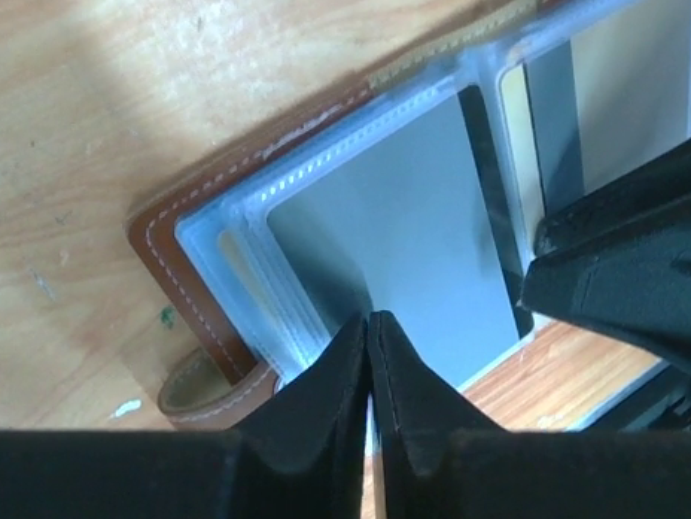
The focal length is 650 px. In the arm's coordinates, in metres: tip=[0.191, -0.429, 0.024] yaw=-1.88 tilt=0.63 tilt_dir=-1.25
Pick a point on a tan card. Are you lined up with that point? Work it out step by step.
Tan card: pixel (624, 79)
Where the gripper would land, going straight down: (333, 289)
Offset right in the image ≈ 0.074 m
Offset up in the image ≈ 0.047 m
Image right, in the arm's axes = (cos(yaw), sin(yaw)) = (cos(-1.88), sin(-1.88)) = (-0.304, -0.953)
Image up, in the arm's axes = (-sin(yaw), cos(yaw)) = (0.953, -0.304)
Move = offset right × image right + offset up × image up = 0.074 × (-0.304, -0.953) + 0.047 × (0.953, -0.304) = (0.022, -0.085) m
New position = tip + move = (0.191, -0.429) + (0.022, -0.085) = (0.213, -0.514) m
Length of the move = √(0.022² + (-0.085)²) = 0.088 m
Lined up (within 0.02 m)? 0.088 ≥ 0.02, so no
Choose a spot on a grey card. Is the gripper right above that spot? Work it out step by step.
Grey card: pixel (410, 228)
Where the gripper would land, going straight down: (333, 289)
Offset right in the image ≈ 0.015 m
Offset up in the image ≈ 0.018 m
Image right, in the arm's axes = (cos(yaw), sin(yaw)) = (cos(-1.88), sin(-1.88)) = (-0.304, -0.953)
Image up, in the arm's axes = (-sin(yaw), cos(yaw)) = (0.953, -0.304)
Move = offset right × image right + offset up × image up = 0.015 × (-0.304, -0.953) + 0.018 × (0.953, -0.304) = (0.013, -0.020) m
New position = tip + move = (0.191, -0.429) + (0.013, -0.020) = (0.204, -0.449) m
Length of the move = √(0.013² + (-0.020)²) = 0.024 m
Lined up (within 0.02 m)? 0.024 ≥ 0.02, so no
